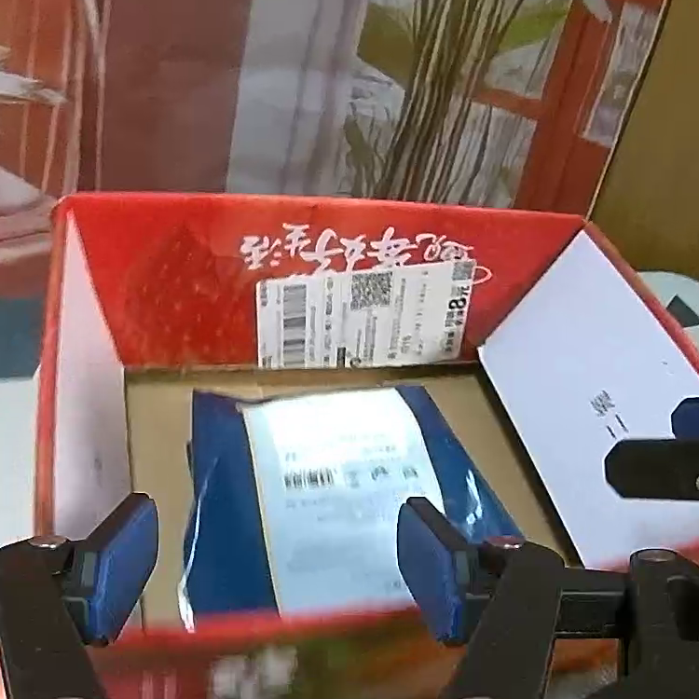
Input: What's the length of the vector from the white label located at (398, 315) to the red-and-white printed cardboard box located at (155, 281)?
Output: 13.6 centimeters.
Input: How long is the white label located at (398, 315) in reality?
Output: 12.2 centimeters.
